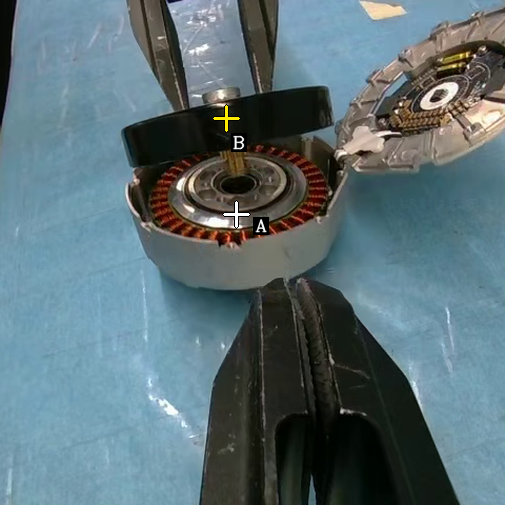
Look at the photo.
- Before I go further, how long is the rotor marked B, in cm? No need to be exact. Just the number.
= 7
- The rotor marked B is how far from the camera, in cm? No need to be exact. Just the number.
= 12
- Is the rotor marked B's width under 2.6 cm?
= Yep.
